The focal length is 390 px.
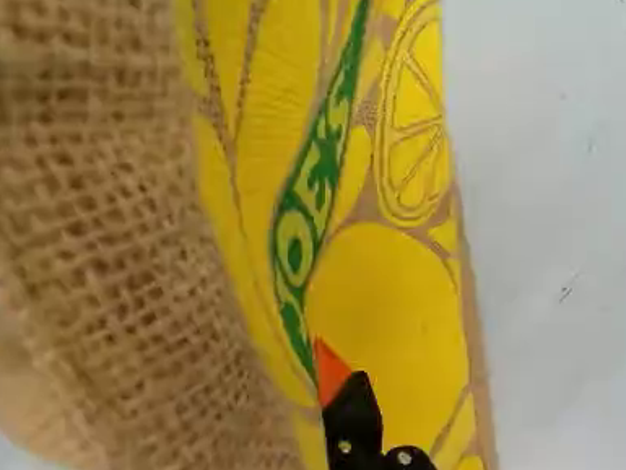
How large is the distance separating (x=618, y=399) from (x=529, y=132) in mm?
227

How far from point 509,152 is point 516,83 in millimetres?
45

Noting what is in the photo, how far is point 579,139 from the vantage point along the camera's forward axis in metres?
0.28

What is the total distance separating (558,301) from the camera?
0.980 ft

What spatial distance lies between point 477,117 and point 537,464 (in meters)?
0.30

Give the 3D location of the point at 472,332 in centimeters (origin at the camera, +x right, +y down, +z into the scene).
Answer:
(13.3, 8.1, 31.5)

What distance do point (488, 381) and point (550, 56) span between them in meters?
0.24

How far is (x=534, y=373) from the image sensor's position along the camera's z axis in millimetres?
308

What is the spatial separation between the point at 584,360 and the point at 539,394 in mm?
45

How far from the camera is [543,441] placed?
31.3cm

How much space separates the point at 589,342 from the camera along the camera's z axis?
298 millimetres

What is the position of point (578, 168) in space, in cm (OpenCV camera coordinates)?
(18.9, -4.6, 28.7)

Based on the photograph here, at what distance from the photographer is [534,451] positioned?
1.035 ft

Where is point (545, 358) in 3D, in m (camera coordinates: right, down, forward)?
(0.190, 0.101, 0.305)

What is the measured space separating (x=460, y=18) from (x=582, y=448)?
1.157 ft

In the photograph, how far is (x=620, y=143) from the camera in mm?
280

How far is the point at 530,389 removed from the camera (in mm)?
310

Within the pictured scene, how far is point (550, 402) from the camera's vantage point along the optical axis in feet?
1.01
